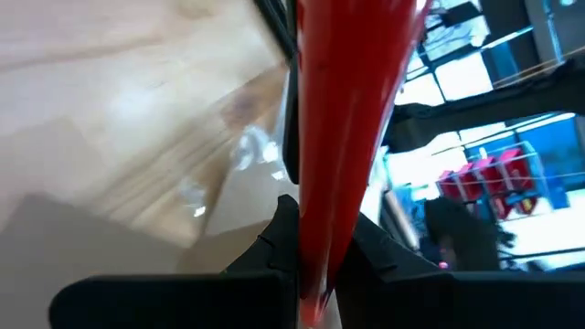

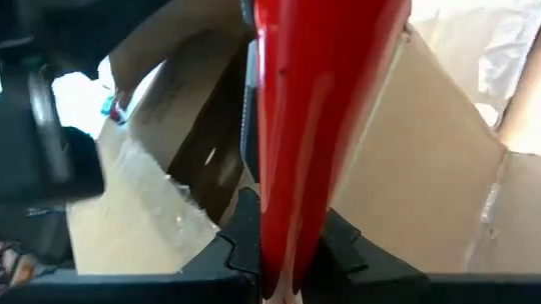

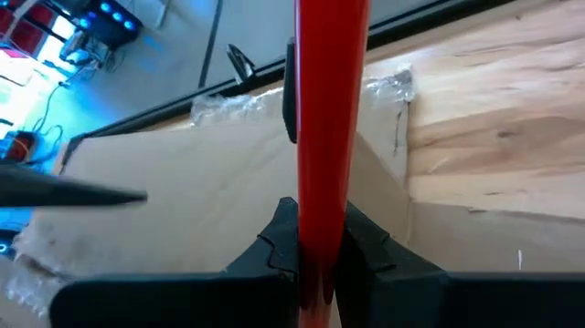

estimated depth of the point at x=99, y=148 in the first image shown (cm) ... 21.3
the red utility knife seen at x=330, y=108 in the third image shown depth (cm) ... 5.2
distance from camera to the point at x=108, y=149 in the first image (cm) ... 21.8
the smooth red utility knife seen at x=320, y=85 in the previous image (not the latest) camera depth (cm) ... 4.5
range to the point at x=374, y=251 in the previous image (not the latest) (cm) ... 6.7
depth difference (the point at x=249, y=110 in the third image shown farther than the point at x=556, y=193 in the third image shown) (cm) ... 18.7
